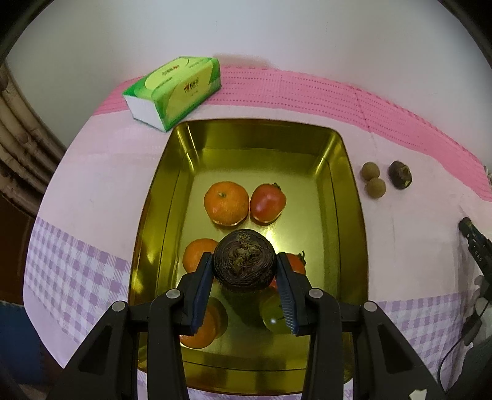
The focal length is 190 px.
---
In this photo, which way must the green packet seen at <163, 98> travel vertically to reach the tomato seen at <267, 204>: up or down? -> Down
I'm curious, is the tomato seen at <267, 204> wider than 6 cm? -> Nope
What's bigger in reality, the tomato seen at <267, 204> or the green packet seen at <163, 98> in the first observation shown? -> The green packet
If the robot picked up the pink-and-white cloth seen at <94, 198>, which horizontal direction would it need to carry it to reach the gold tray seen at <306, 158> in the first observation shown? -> Right
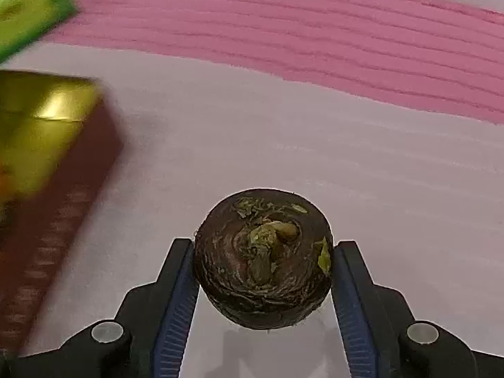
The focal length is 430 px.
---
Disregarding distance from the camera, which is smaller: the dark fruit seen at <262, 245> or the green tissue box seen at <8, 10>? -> The dark fruit
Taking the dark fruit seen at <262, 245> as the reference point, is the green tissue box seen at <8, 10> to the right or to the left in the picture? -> Left
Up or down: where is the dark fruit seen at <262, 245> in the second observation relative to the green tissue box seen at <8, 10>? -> Down
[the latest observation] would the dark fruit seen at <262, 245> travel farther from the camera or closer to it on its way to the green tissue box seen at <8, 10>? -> Farther
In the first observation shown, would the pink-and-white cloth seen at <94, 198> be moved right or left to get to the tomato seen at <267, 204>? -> Right
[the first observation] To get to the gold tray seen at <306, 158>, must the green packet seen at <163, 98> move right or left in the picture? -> Right
